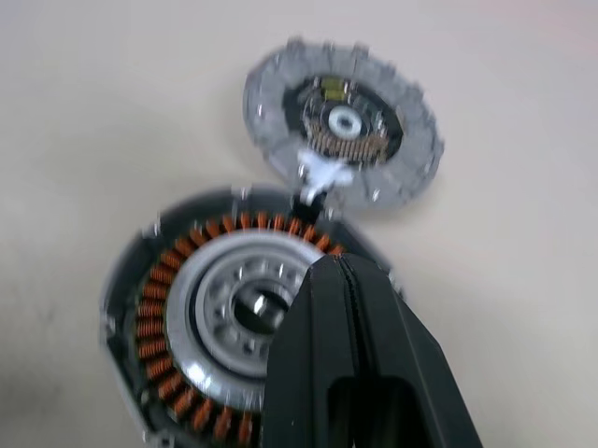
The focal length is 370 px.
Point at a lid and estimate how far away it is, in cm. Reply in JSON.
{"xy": [339, 123], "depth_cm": 16.9}
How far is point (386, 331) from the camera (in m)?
0.06
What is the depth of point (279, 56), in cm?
17.1
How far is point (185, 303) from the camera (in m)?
0.11
